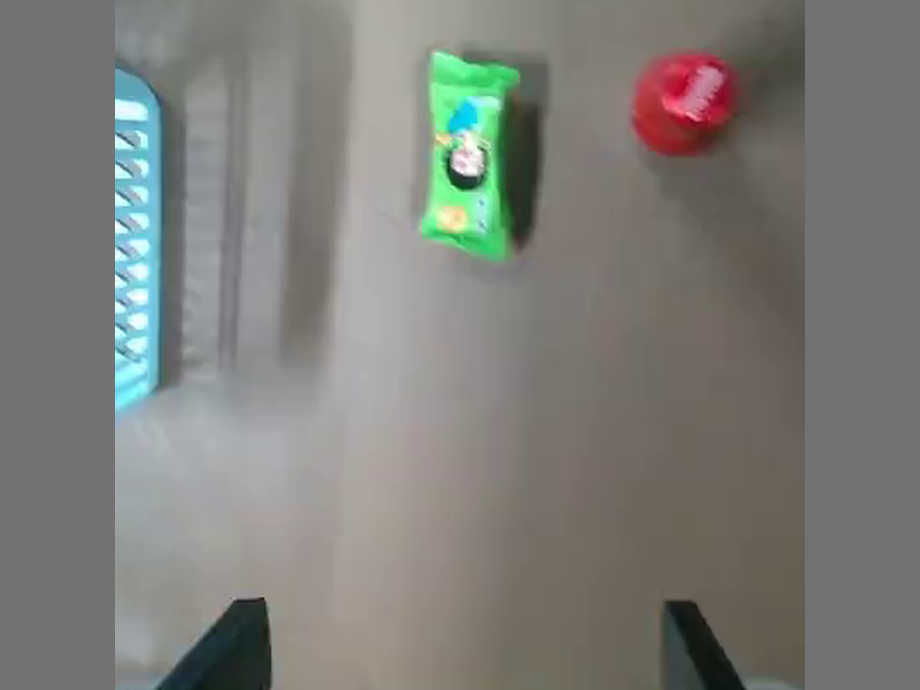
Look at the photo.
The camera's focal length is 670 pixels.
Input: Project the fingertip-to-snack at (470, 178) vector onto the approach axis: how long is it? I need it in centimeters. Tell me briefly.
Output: The snack at (470, 178): 30.0 centimeters.
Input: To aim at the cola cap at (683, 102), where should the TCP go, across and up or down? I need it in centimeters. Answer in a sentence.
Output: The offset is 8.0 centimeters right and 15.1 centimeters up.
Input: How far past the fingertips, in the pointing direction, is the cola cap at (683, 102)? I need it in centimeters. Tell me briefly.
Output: The cola cap at (683, 102): 13.4 centimeters.
